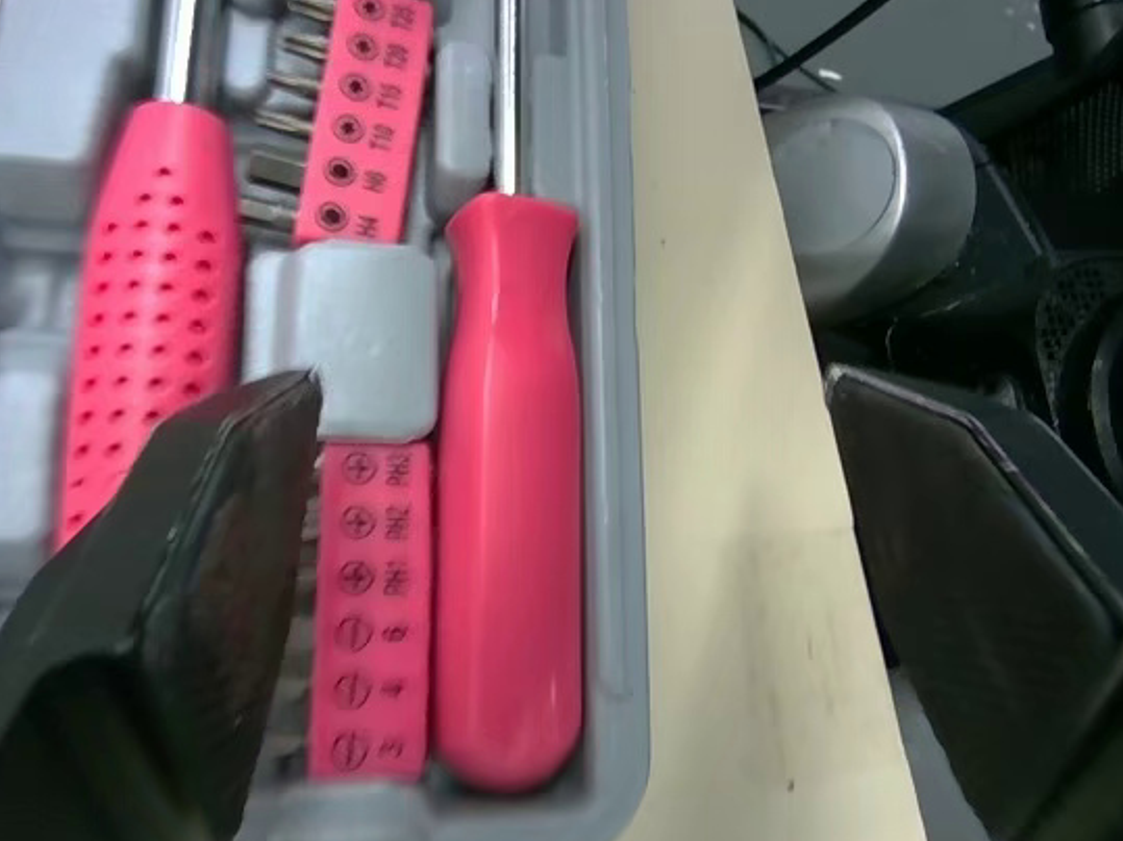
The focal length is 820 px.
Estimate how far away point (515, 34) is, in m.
0.142
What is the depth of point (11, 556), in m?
0.107
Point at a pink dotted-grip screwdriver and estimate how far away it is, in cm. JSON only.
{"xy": [507, 479], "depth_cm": 11.2}
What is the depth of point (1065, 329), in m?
0.264
